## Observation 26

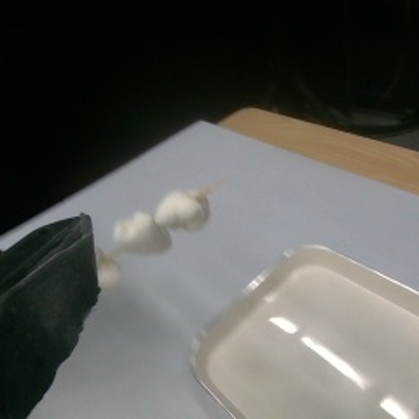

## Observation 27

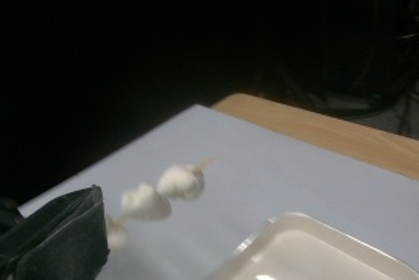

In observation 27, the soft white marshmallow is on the left.
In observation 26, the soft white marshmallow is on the left.
